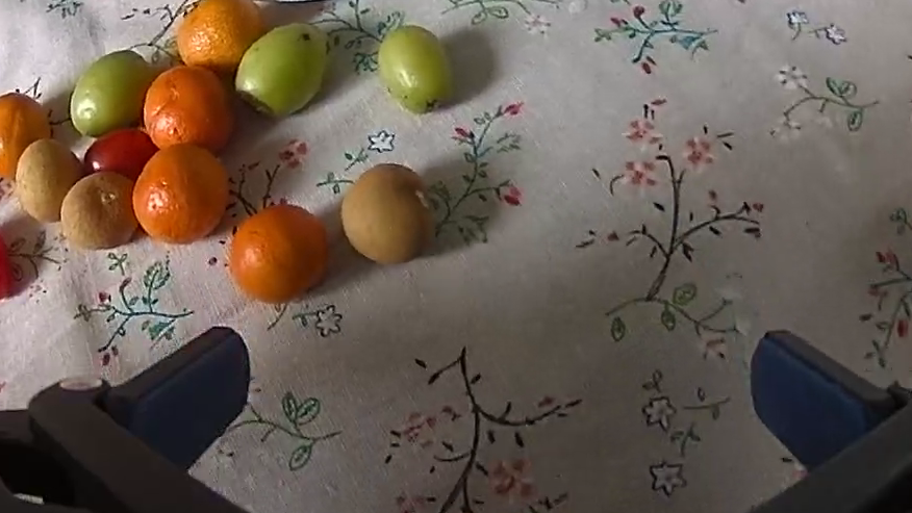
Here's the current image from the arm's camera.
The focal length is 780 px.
The brown fruit at x=387, y=211 is the target; the vertical direction the flowery cloth at x=821, y=78 needs to travel in the image is down.
The photo shows the flowery cloth at x=821, y=78, relative to the brown fruit at x=387, y=211, on the right.
